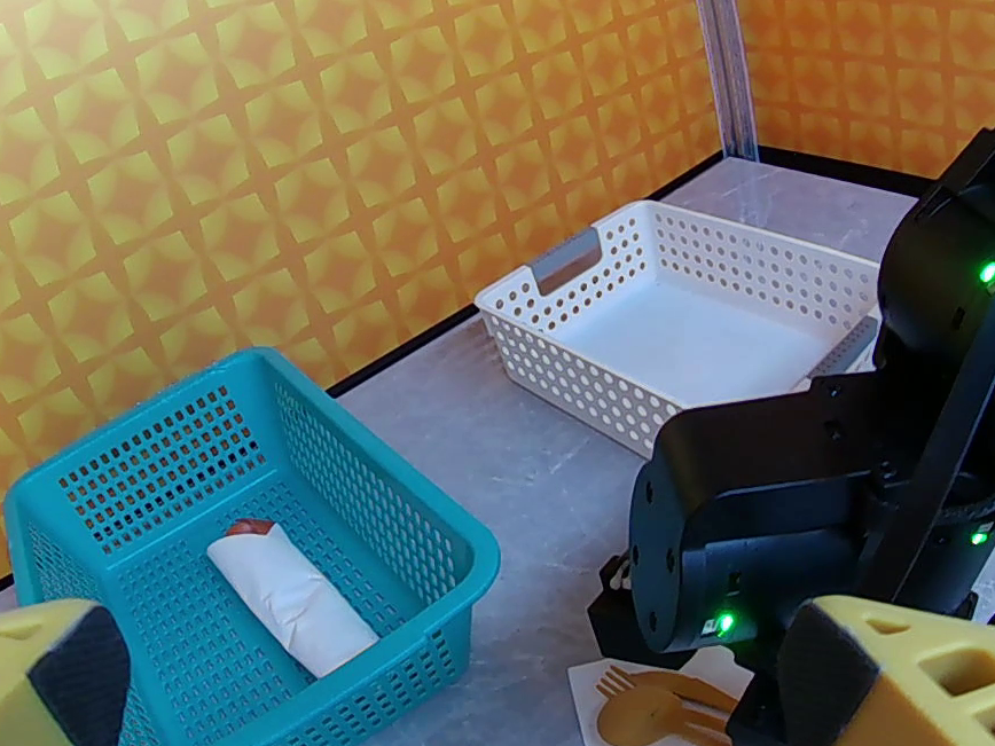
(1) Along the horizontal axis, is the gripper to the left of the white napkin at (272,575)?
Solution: No.
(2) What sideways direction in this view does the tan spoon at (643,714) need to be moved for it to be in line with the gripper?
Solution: Left.
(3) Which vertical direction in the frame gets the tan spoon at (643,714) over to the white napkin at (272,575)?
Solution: Up.
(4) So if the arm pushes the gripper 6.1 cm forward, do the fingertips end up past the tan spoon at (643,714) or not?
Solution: No.
